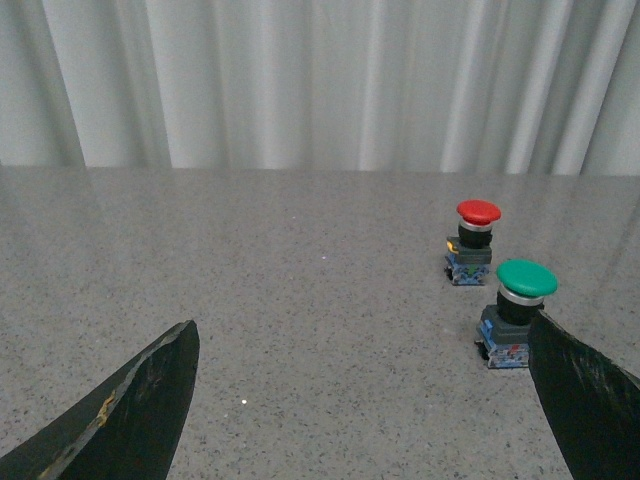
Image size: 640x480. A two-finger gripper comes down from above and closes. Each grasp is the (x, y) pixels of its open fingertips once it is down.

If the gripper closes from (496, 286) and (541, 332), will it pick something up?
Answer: Yes

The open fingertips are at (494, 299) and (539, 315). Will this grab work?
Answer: No

